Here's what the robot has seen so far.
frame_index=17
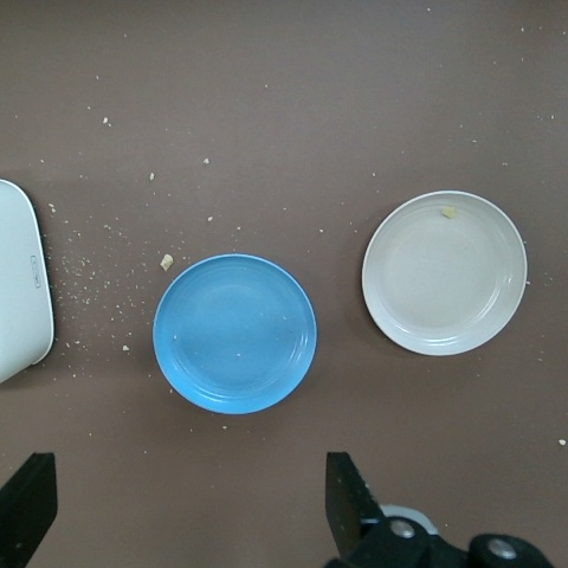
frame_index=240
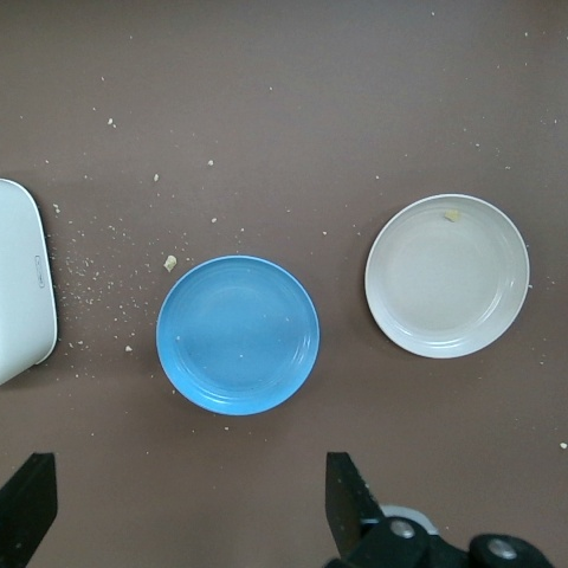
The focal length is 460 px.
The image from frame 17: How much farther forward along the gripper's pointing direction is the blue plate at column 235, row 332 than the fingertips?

40.6 cm.

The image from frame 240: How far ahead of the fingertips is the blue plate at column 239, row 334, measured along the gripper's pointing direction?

40.8 cm.

